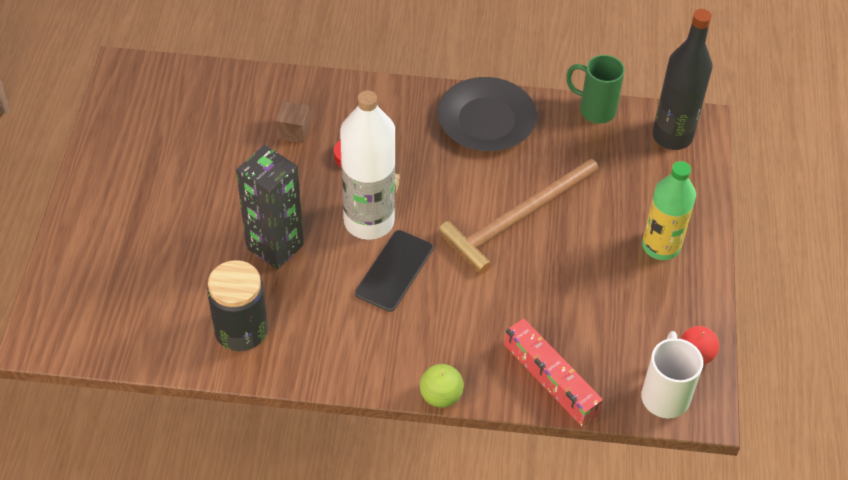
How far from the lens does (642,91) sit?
379.3 cm

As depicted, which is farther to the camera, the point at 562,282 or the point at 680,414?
the point at 562,282

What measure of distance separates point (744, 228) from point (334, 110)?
134.8 cm

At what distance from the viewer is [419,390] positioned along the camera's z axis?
2.252 m

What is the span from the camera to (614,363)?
229.0cm

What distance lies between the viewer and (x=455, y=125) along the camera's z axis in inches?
101.45

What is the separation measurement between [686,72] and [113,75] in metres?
1.054

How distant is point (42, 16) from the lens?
12.829 ft

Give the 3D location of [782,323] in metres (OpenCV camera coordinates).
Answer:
(0.851, 0.198, 3.356)

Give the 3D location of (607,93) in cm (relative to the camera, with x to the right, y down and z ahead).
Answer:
(32.9, -26.3, 253.4)

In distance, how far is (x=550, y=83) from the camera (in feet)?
12.477

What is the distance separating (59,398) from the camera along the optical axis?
3189mm

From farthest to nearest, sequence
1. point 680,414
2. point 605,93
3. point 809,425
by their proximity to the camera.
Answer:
point 809,425
point 605,93
point 680,414

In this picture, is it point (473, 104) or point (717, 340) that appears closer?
point (717, 340)

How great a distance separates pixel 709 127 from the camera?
102.36 inches

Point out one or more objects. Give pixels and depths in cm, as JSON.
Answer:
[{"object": "plate", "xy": [487, 114], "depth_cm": 260.1}, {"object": "mug", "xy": [674, 366], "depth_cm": 224.6}]

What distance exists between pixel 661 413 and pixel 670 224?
32.1 centimetres

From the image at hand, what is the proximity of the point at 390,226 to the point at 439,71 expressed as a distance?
1.456 m
